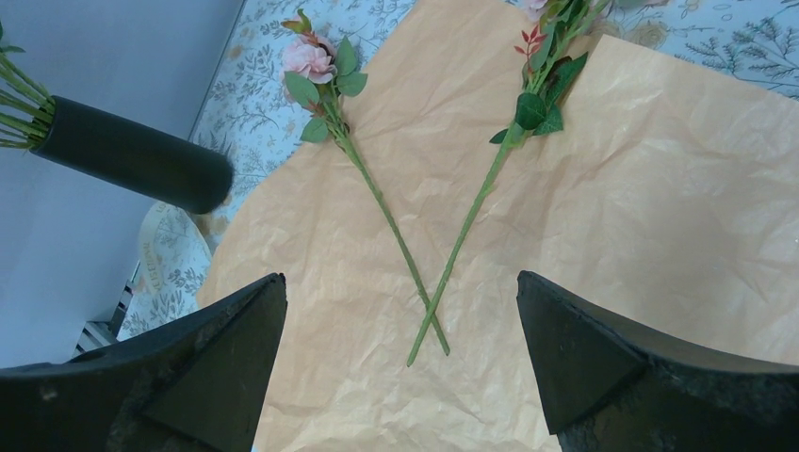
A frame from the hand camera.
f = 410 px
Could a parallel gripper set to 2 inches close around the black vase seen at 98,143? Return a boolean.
False
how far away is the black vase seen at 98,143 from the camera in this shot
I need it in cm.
Roughly 46.1 centimeters.
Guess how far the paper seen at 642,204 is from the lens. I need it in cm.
It's roughly 30.2 centimeters from the lens.
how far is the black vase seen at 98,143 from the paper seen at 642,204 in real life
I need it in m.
Just about 0.557 meters.
